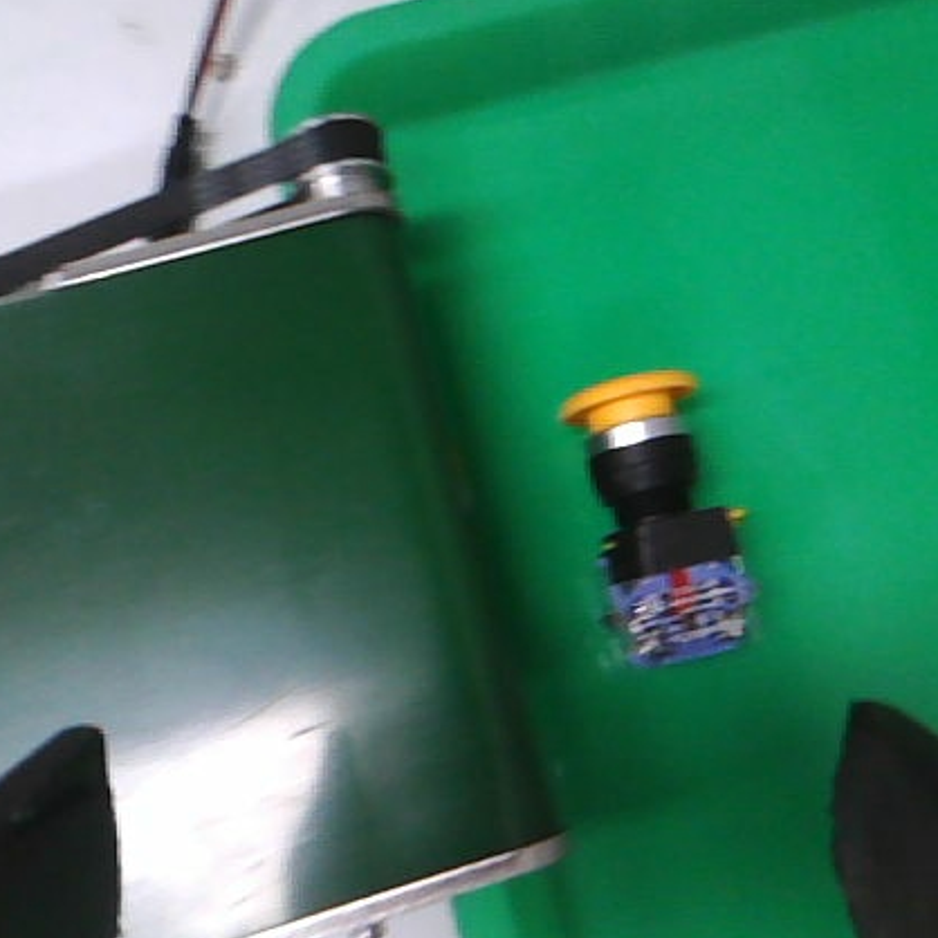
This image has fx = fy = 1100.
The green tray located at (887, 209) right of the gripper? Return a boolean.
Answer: true
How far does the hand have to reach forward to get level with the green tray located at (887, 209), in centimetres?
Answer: 25.2 centimetres
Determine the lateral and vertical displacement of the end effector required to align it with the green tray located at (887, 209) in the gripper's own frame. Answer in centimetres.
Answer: right 12.3 centimetres, up 3.4 centimetres
